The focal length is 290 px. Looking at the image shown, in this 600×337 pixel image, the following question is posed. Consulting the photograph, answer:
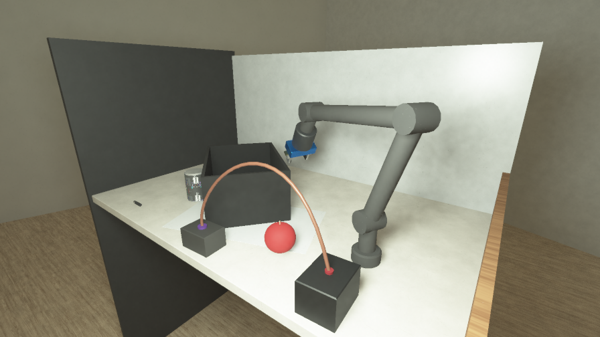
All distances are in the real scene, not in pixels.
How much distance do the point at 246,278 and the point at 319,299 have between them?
8.47 inches

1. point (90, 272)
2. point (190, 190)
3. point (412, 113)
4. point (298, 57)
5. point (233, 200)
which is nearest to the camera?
point (412, 113)

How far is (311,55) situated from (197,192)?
0.732 meters

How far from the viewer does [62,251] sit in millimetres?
2223

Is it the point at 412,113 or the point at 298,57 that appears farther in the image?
the point at 298,57

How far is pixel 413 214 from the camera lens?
963mm

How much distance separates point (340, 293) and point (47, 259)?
2569 mm

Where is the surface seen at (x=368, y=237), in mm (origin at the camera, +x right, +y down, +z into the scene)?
(164, 164, 685)

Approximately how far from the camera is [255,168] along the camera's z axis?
4.032 ft

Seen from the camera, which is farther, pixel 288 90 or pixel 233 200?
pixel 288 90

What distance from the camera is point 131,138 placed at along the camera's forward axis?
3.885 ft

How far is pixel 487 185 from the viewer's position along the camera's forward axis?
955 millimetres

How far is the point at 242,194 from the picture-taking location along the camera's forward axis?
857mm

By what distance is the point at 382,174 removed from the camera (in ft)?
1.953

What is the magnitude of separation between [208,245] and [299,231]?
264 mm

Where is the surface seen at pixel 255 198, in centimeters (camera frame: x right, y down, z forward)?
(-13.5, 9.0, 87.1)

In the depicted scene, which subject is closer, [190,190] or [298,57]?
[190,190]

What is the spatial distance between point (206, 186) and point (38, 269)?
209.2 cm

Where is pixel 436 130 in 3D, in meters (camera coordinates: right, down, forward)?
(0.478, -0.133, 1.007)

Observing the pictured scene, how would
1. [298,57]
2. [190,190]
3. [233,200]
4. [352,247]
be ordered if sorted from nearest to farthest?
[352,247] → [233,200] → [190,190] → [298,57]

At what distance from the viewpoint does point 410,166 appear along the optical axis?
3.589ft

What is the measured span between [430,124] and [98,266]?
7.907ft

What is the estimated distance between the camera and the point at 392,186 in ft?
1.969
